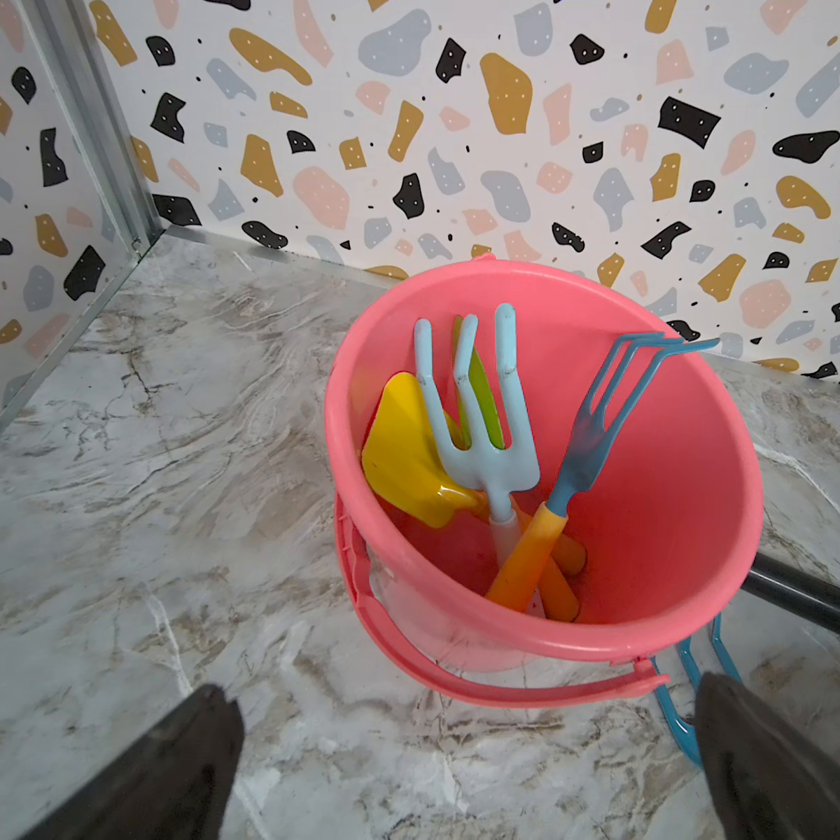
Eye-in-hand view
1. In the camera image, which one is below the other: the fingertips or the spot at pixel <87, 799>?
In the camera image, the spot at pixel <87, 799> is below the fingertips.
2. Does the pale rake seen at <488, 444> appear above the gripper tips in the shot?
Yes.
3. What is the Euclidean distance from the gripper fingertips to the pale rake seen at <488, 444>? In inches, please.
That's about 6.8 in.
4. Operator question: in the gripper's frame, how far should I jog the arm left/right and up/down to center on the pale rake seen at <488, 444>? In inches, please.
It's 0.5 in to the right and 1.3 in down in the gripper's frame.
